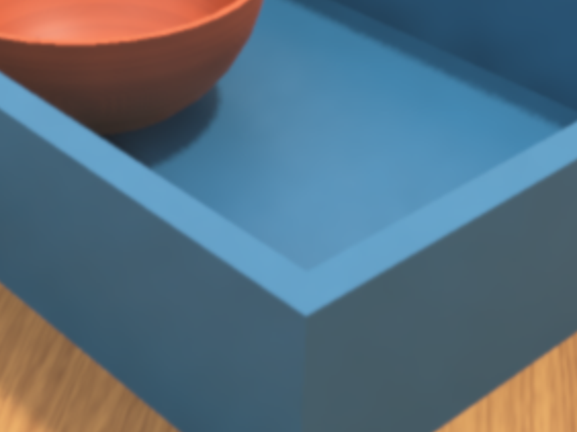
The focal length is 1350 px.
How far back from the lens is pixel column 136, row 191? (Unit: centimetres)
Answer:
38.3 cm
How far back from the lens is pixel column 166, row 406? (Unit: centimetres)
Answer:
41.2 cm
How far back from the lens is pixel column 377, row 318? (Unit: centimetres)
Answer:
36.4 cm
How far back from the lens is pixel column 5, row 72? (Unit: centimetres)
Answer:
49.2 cm
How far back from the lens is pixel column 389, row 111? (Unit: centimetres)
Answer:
56.9 cm
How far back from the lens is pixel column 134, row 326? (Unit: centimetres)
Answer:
40.8 cm
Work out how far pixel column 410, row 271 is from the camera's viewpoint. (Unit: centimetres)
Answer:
36.5 cm
